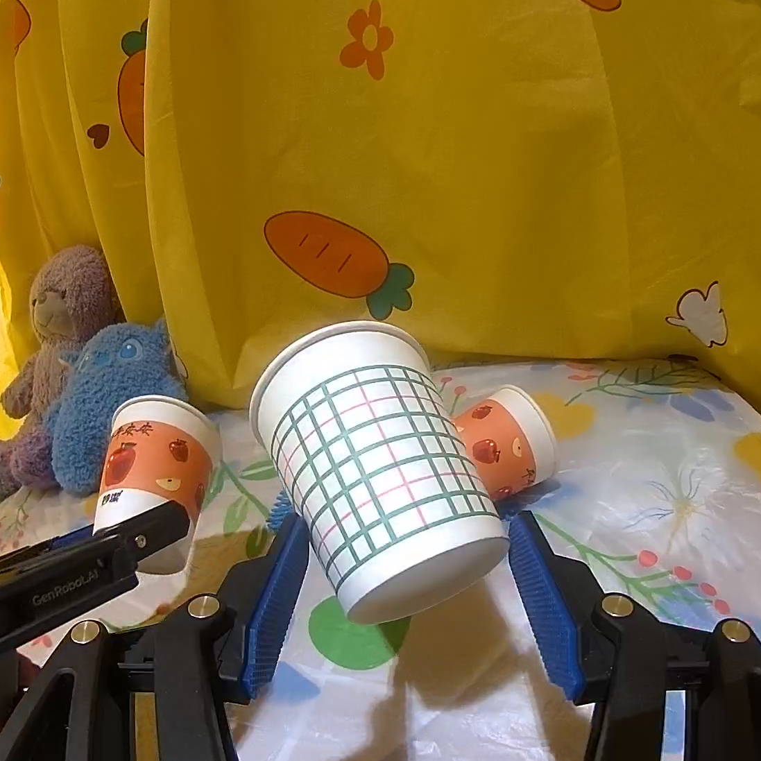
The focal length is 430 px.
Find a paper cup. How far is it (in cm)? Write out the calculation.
Pixel: (358, 433)
Edges: (295, 507), (454, 428)
Apparent size = sqrt((454 - 295)**2 + (507 - 428)**2) = 178 px
Actual size ~ 5.0 cm
Distance = focal length * actual size / apparent size = 430 * 5.0 / 178 = 12.1 cm
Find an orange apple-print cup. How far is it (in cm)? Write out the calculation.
Pixel: (508, 440)
Edges: (488, 398), (532, 484)
Apparent size = sqrt((532 - 488)**2 + (484 - 398)**2) = 97 px
Actual size ~ 6.1 cm
Distance = focal length * actual size / apparent size = 430 * 6.1 / 97 = 27.0 cm
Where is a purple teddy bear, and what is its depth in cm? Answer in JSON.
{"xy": [73, 299], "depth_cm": 43.9}
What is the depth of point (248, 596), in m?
0.08
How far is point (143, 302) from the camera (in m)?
0.45
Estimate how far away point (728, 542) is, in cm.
19.6
